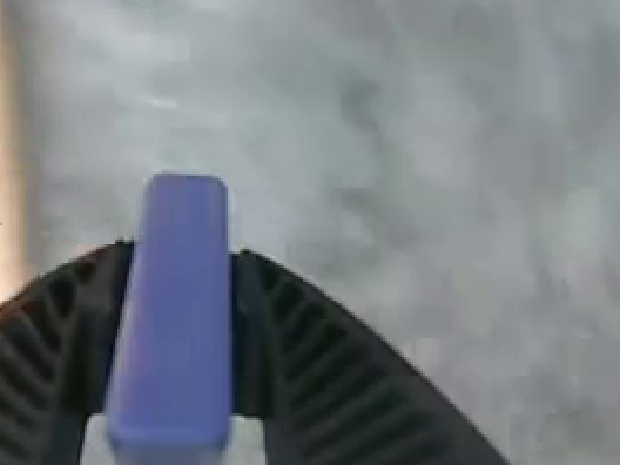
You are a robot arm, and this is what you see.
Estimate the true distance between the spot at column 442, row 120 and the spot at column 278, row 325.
0.050 m

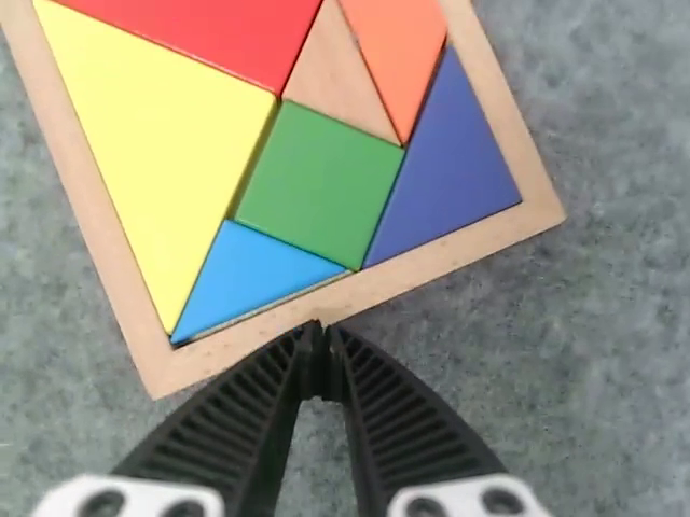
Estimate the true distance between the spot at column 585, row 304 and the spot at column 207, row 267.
0.106 m

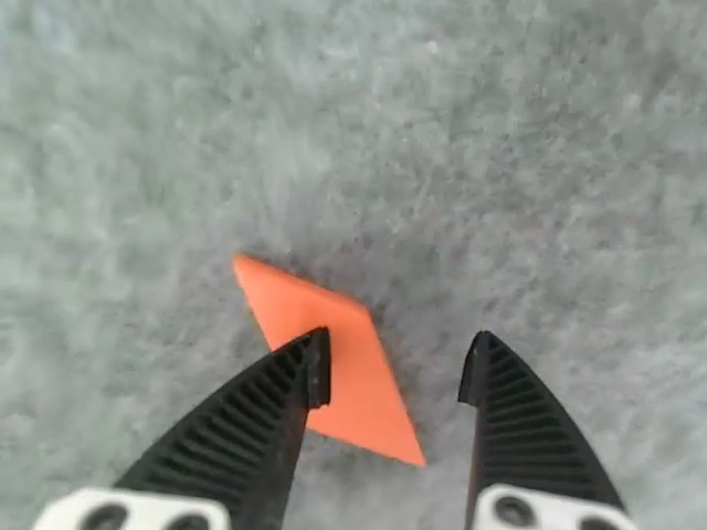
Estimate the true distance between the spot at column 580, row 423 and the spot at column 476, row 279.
0.057 m

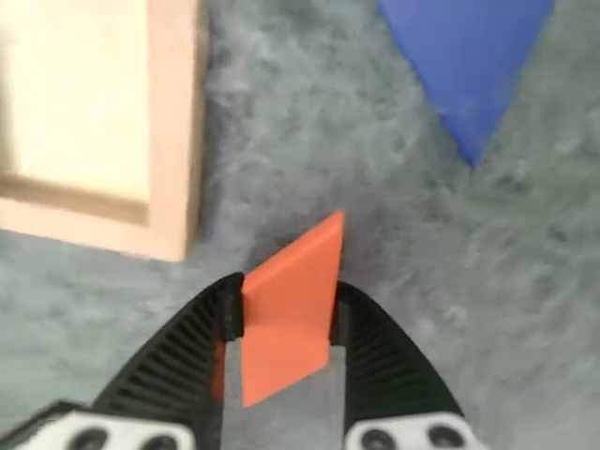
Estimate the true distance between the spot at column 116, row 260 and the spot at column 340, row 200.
0.067 m

